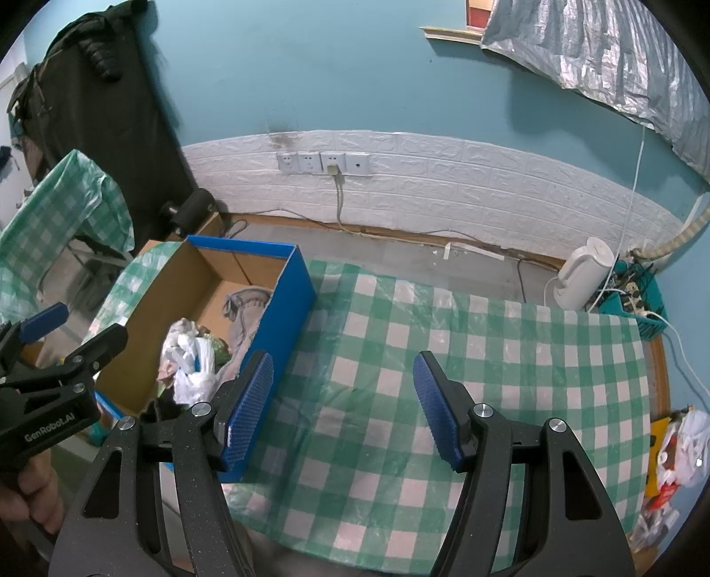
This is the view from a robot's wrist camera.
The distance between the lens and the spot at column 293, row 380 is 14 inches.
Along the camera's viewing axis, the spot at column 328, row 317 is 16 inches out.
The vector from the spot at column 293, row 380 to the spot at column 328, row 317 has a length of 4 inches.
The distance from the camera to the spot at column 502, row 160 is 25 inches.
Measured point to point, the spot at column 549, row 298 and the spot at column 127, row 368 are 46 inches apart.
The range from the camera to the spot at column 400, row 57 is 20 inches.
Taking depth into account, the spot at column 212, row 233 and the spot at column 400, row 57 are 40 inches apart.
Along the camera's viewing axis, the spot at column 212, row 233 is 44 inches out.
